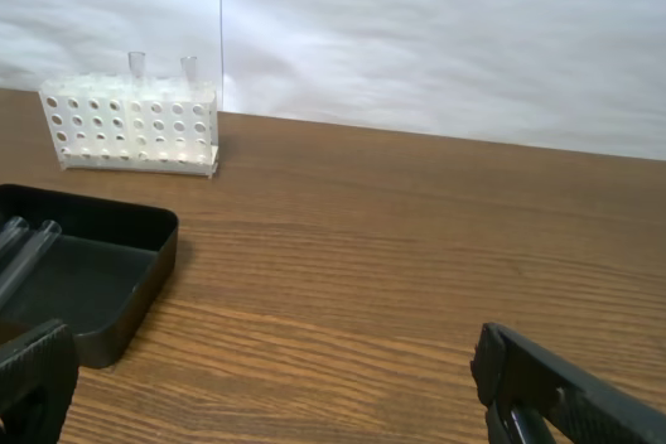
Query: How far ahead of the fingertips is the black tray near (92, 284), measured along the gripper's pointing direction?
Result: Approx. 16.7 cm.
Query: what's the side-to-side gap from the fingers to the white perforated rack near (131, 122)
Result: 17.9 cm to the left.
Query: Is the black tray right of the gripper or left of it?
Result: Left.
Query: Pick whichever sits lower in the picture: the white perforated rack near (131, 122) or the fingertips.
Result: The fingertips.
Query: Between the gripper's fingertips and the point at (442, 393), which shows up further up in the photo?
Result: The gripper's fingertips.
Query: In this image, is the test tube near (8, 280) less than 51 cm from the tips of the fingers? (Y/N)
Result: Y.
